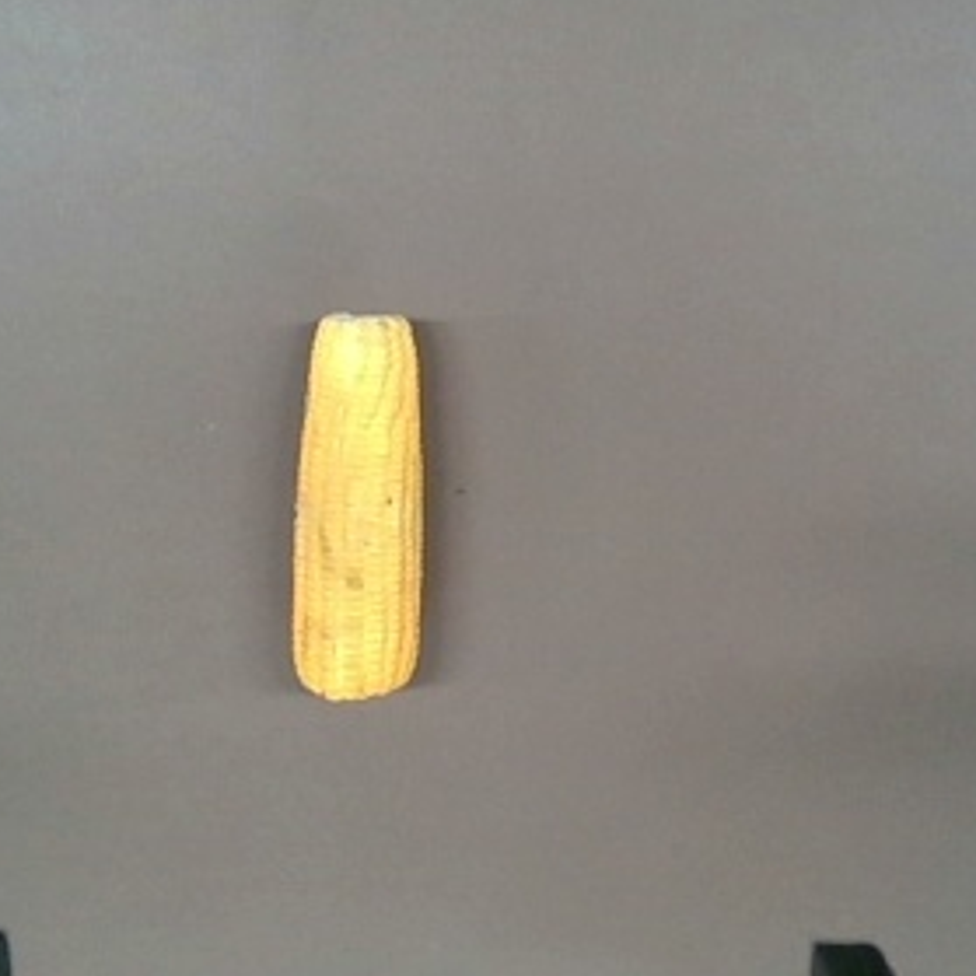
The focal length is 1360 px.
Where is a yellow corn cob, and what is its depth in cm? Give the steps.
Pixel: (358, 501)
Edge pixels: (358, 316), (358, 697)
Apparent span = 697 - 316 = 381 px
Actual span ~ 15.0 cm
Distance from the camera = focal length * actual span / apparent span = 1360 * 15.0 / 381 = 53.5 cm
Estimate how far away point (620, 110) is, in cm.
53.6
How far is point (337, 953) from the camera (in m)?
0.60
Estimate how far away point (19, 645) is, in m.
0.58
